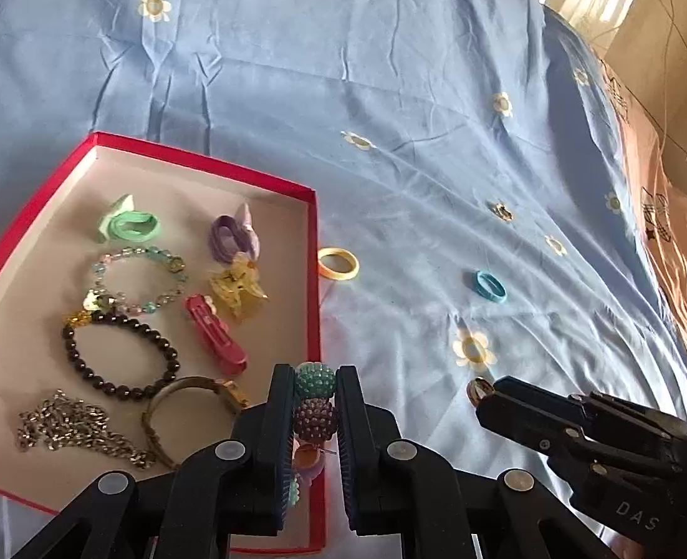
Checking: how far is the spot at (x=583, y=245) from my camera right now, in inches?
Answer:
That's 24.4 inches.
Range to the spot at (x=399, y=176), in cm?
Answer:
Approximately 45.2 centimeters.
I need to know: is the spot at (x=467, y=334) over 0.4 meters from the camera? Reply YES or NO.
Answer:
NO.
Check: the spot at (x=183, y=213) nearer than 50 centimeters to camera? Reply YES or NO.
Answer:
YES.
